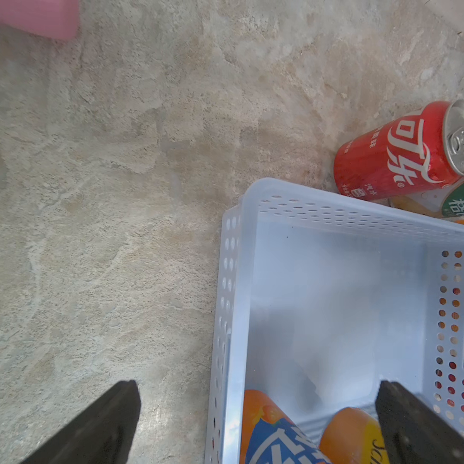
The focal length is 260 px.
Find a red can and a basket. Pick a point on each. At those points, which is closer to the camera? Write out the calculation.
Red can: at (417, 153), depth ≈ 19.7 cm
Basket: at (353, 284), depth ≈ 29.2 cm
Compare the depths: 19.7 < 29.2
Closer: red can
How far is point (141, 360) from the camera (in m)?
0.198
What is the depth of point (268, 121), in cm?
24.6
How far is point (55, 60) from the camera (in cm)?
17.4
